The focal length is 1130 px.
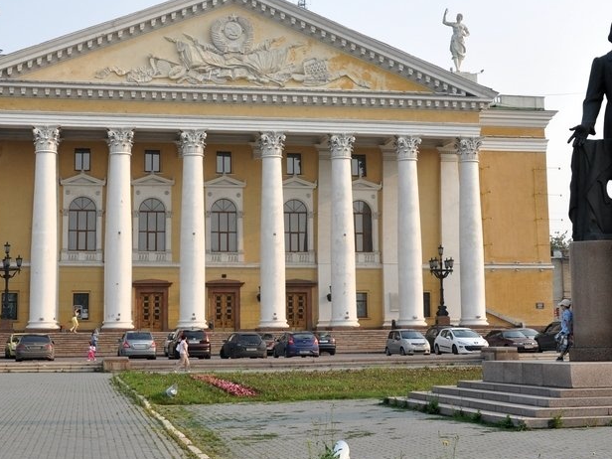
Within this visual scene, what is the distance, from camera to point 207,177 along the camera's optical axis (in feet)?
187

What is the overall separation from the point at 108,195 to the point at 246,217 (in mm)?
7697

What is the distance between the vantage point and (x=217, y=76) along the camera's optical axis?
53.9 metres

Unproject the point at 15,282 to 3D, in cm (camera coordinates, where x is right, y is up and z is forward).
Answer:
(-1390, -253, 5412)

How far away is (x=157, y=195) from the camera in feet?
186

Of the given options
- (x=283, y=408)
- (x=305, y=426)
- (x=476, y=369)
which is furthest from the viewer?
(x=476, y=369)

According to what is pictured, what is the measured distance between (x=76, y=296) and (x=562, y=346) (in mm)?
29236

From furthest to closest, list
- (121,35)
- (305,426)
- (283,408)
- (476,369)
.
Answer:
(121,35), (476,369), (283,408), (305,426)

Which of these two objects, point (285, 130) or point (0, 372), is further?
point (285, 130)

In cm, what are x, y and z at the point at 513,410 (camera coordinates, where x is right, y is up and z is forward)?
(270, -236, 1485)

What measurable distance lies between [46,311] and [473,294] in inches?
808

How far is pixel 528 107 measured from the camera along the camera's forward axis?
199 feet

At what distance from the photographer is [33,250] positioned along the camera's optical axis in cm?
5172

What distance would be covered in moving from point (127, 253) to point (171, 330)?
4268 mm

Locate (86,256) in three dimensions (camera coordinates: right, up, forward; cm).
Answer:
(-1074, -133, 5541)

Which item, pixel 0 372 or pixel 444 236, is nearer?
pixel 0 372

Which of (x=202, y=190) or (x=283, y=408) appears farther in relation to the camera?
(x=202, y=190)

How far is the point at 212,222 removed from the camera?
57.1m

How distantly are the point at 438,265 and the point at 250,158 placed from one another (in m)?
11.3

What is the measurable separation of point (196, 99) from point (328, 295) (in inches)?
467

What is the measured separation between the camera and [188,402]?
21.7 metres

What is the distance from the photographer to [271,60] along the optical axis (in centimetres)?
5466

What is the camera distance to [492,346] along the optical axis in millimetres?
45906
